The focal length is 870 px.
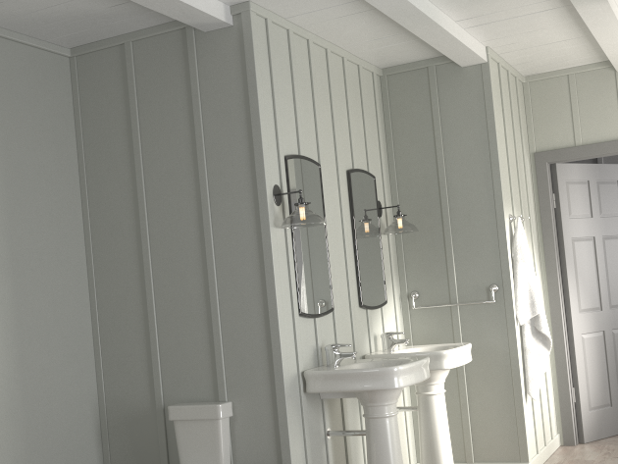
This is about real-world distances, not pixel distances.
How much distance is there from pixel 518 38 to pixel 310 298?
226 centimetres

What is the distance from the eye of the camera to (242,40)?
4.43m

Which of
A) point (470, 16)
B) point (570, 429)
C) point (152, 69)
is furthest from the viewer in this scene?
point (570, 429)

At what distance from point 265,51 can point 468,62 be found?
5.49 feet

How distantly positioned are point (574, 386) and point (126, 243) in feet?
11.7

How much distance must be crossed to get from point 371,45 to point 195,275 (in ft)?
6.22

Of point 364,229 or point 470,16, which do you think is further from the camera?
point 364,229

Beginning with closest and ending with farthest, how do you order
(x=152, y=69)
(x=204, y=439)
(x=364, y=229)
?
(x=204, y=439), (x=152, y=69), (x=364, y=229)

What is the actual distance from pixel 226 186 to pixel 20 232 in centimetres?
107

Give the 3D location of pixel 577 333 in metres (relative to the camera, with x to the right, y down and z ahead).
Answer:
(2.00, 0.76, 6.42)

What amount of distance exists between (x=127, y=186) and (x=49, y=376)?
108cm

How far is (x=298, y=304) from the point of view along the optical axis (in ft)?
14.7

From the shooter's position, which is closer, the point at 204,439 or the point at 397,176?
the point at 204,439

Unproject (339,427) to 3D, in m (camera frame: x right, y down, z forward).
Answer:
(0.17, 1.09, 4.79)

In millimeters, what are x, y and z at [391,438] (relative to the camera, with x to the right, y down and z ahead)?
(426, 1060, 4414)

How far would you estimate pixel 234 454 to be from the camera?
4.39 meters

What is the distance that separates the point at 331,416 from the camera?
185 inches

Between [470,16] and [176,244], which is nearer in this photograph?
[176,244]

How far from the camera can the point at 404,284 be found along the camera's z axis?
586cm

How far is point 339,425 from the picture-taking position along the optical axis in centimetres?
479

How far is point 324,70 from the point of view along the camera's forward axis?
5158 millimetres

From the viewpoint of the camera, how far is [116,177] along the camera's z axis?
477 centimetres

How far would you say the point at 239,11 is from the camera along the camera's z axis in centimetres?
442
